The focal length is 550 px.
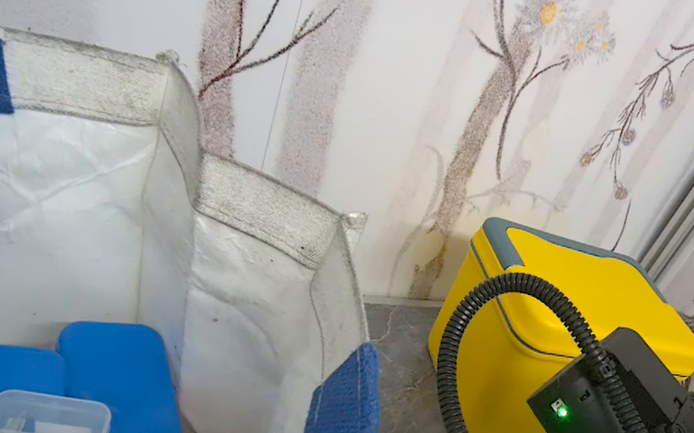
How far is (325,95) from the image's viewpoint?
0.518 meters

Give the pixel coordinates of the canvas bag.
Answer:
[52, 191]

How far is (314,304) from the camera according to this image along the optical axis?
0.241m

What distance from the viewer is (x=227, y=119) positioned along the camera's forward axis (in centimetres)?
50.4

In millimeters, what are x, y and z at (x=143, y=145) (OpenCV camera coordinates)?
(-92, -29, 302)

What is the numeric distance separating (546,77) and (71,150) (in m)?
0.446

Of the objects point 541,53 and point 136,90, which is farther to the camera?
point 541,53

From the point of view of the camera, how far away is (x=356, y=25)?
0.495 meters

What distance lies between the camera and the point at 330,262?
240 mm

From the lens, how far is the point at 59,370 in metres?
0.282

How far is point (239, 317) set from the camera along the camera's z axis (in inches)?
11.23

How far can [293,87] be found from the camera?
1.661 feet

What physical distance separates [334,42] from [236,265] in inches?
10.93

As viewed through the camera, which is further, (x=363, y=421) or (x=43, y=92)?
(x=43, y=92)

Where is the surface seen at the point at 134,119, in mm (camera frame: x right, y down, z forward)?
(-93, -39, 294)

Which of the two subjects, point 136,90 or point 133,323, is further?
point 133,323

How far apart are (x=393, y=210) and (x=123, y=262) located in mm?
313

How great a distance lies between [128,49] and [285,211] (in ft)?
0.873
